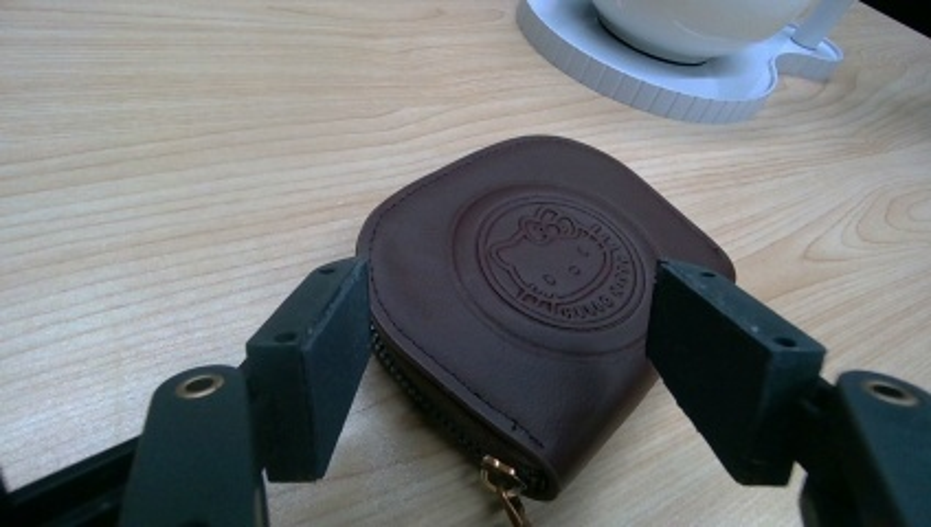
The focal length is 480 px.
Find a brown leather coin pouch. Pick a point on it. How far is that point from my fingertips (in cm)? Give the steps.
Where the fingertips would meet: at (506, 295), depth ≈ 11.4 cm
Brown leather coin pouch: at (514, 247), depth ≈ 13.5 cm
Ahead = object depth - fingertip depth = 13.5 - 11.4 = 2.1 cm
Right of the fingertips ≈ 0.4 cm
Down from the fingertips ≈ -1.2 cm
Total distance = √(ahead² + right² + down²) = √(2.1² + 0.4² + (-1.2)²) = 2.5 cm
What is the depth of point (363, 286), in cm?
9.1
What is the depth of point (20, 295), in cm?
12.2
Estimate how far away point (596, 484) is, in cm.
12.4
